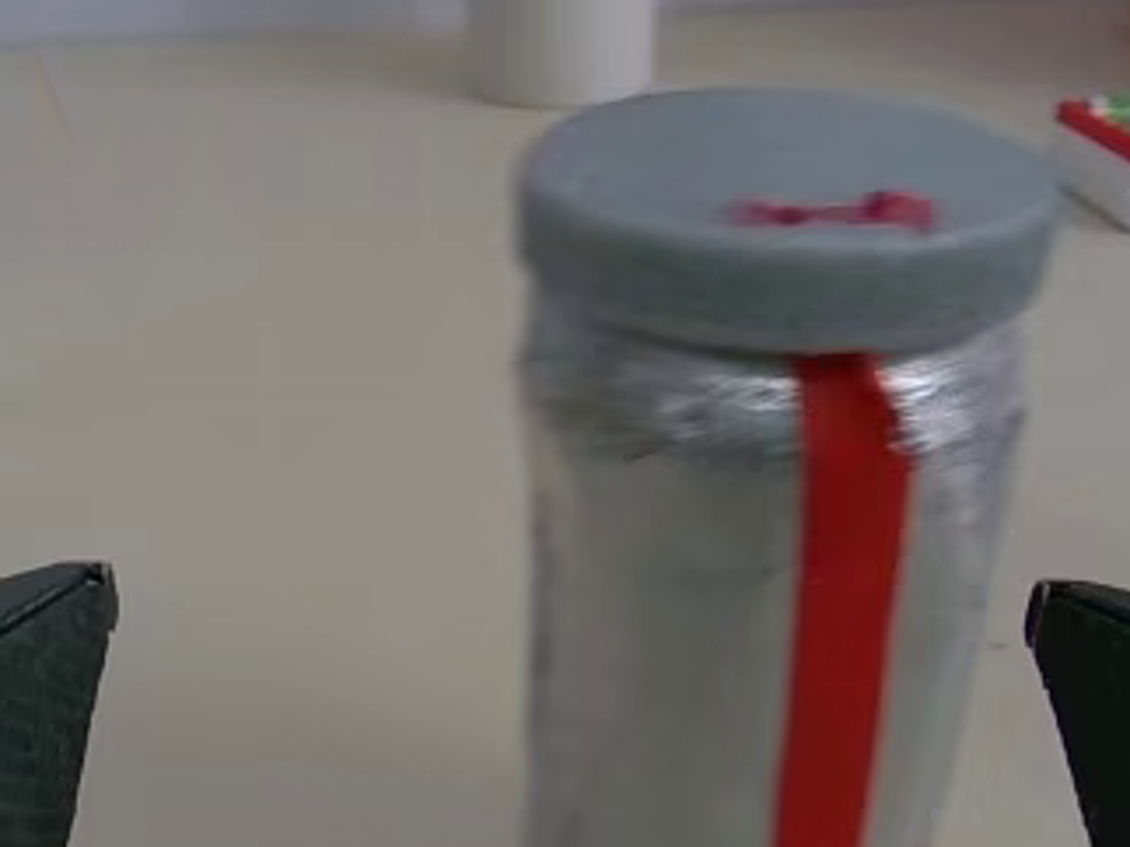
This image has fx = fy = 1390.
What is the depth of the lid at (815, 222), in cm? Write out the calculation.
Physical size ≈ 4.7 cm
Endpoints: (523, 222), (1054, 222)
Apparent size = 1054 - 523 = 531 px
Depth = focal length · physical size / apparent size = 1390 · 4.7 / 531 = 12.3 cm
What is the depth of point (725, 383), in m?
0.116
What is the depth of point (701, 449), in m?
0.117
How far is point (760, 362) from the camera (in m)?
0.116
